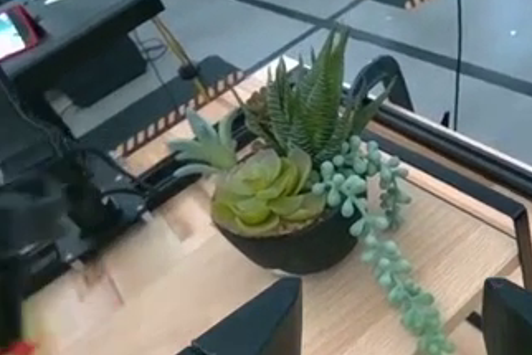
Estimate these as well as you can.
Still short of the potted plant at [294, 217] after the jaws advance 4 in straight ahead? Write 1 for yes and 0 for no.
1
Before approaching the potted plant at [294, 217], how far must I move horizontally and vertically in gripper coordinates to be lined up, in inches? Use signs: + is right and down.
(-1.6, 2.4)
